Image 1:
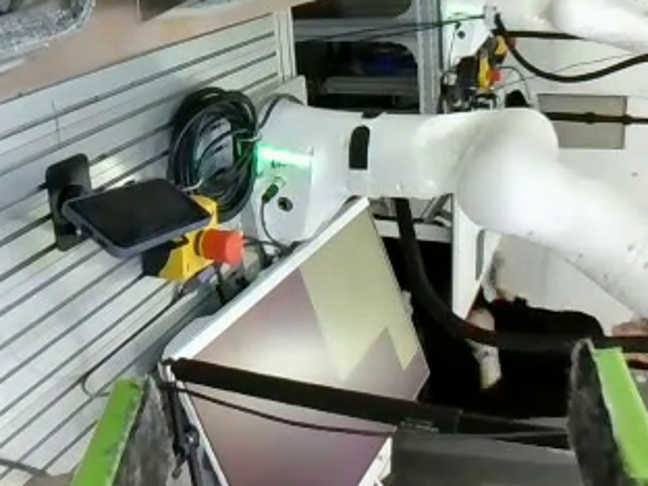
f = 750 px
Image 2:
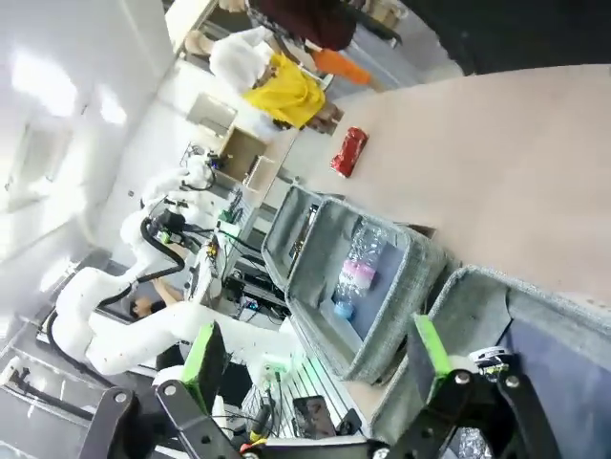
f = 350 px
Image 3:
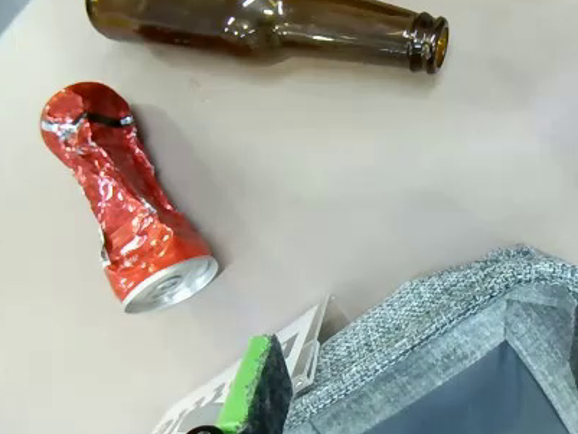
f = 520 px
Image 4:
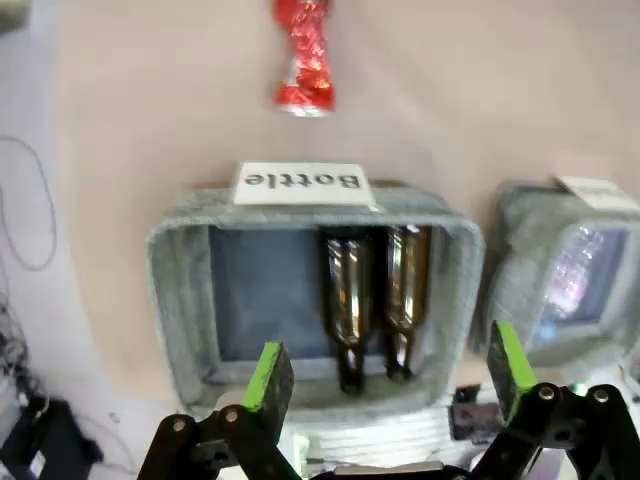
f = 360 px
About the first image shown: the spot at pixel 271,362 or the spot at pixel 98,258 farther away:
The spot at pixel 271,362.
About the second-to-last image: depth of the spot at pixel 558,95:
216 mm.
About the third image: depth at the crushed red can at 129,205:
244 mm.
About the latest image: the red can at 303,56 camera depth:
262 mm.
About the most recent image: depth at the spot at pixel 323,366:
408 mm.
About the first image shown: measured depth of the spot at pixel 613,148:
3212 mm.
